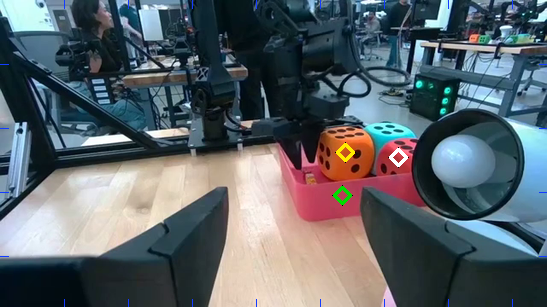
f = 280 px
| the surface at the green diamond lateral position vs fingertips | 3.4 inches to the right. |
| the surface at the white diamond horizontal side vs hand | Right. |
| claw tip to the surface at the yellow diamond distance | 14.7 inches. |
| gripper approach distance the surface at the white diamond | 11.6 inches. |
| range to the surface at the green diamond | 15.3 inches. |
